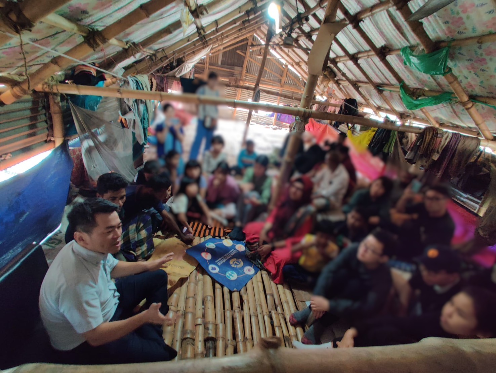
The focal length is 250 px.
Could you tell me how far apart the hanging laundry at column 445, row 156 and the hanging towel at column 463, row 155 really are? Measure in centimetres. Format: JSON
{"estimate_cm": 16}

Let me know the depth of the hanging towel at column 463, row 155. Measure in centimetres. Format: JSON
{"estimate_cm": 265}

